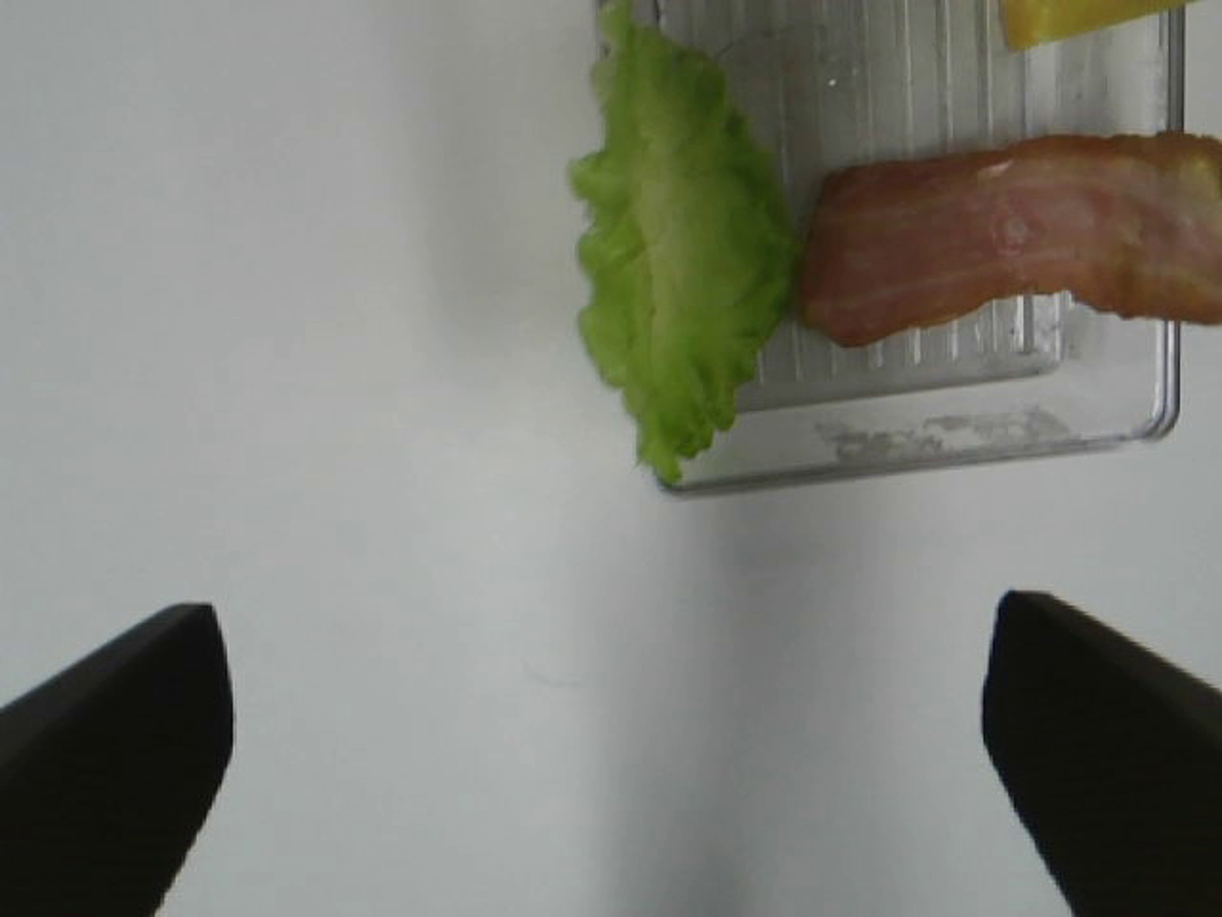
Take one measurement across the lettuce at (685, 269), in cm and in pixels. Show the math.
True size ≈ 10.9 cm
Opposite edges: (671, 41), (698, 455)
Size in pixels = √((698 − 671)² + (455 − 41)²) = 415 px
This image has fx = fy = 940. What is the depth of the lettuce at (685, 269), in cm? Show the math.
Depth = focal length × true size / size in pixels = 940 × 10.9 / 415 = 24.7 cm
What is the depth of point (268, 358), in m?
0.279
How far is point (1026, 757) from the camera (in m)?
0.112
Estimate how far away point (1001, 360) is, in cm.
27.3
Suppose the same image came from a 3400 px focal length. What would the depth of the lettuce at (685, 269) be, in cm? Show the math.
Depth = focal length × true size / size in pixels = 3400 × 10.9 / 415 = 89.3 cm
